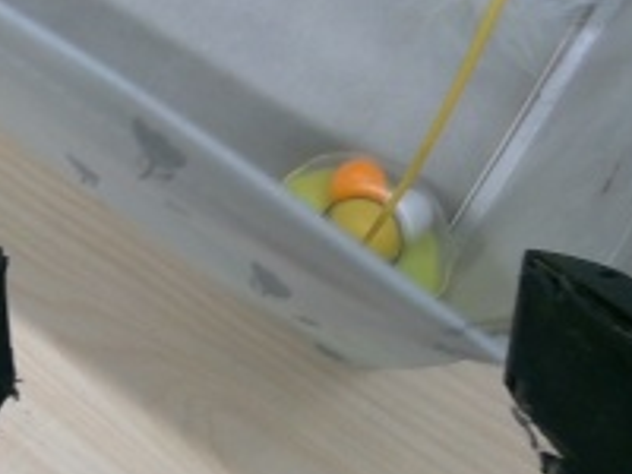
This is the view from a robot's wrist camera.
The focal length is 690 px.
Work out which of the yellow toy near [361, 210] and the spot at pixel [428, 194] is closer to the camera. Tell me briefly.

The yellow toy near [361, 210] is nearer.

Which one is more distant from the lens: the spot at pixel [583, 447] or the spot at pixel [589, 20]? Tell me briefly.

The spot at pixel [589, 20] is more distant.

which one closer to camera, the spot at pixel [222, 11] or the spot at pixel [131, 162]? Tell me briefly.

I'd say the spot at pixel [131, 162].

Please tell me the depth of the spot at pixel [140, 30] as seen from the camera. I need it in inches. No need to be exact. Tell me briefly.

It's 15 inches away.

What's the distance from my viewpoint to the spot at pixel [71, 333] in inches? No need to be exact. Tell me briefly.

13 inches or so.

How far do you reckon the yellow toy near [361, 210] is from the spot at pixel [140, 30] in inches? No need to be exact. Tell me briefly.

Looks like 6 inches.

